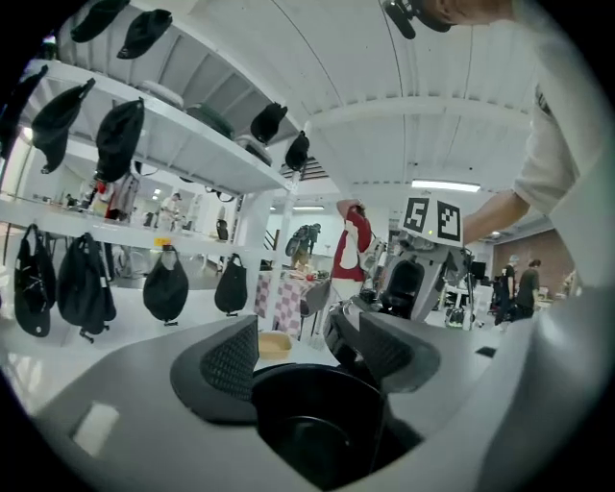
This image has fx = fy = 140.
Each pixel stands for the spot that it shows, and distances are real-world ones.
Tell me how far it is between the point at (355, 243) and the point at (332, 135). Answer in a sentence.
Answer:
It comes to 6.2 feet.
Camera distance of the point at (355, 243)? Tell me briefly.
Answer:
Somewhere near 3.9 feet.
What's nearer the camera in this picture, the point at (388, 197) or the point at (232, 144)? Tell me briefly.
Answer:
The point at (232, 144), by the look of it.
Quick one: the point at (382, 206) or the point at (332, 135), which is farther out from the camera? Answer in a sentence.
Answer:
The point at (382, 206) is deeper.
